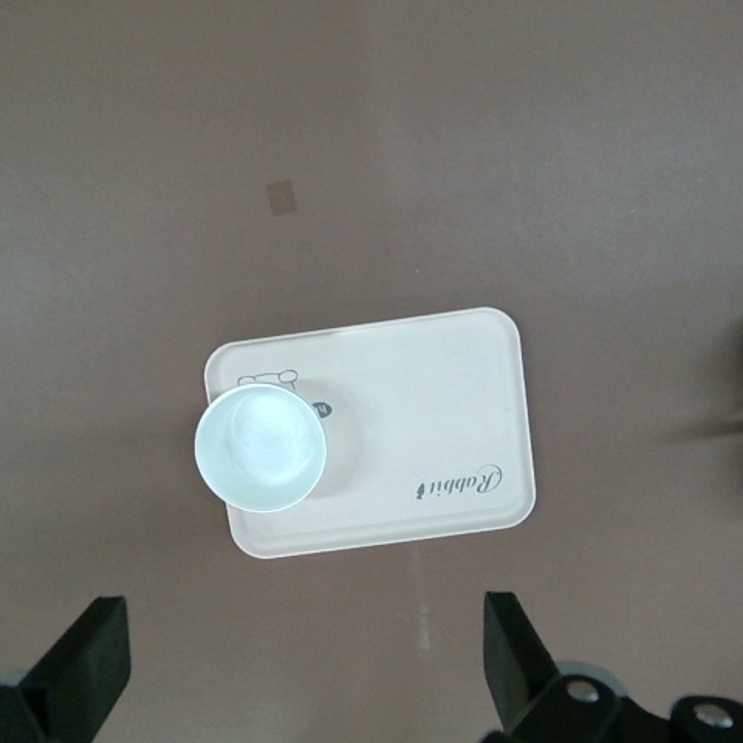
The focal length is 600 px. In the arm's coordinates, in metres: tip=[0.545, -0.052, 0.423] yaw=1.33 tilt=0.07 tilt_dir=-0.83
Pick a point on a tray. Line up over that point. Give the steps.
Tray: at (443, 395)
Going straight down, the gripper lands at: (353, 378)
Gap right in the image ≈ 0.088 m
Gap up in the image ≈ -0.018 m
Image right, in the arm's axes = (cos(yaw), sin(yaw)) = (cos(1.33), sin(1.33)) = (0.238, 0.971)
Image up, in the arm's axes = (-sin(yaw), cos(yaw)) = (-0.971, 0.238)
Move = gap right × image right + gap up × image up = 0.088 × (0.238, 0.971) + (-0.018) × (-0.971, 0.238) = (0.038, 0.081) m
New position = tip + move = (0.545, -0.052) + (0.038, 0.081) = (0.583, 0.029) m
Length of the move = √(0.038² + 0.081²) = 0.089 m
Lined up already (within 0.02 m)? 0.089 ≥ 0.02, so no
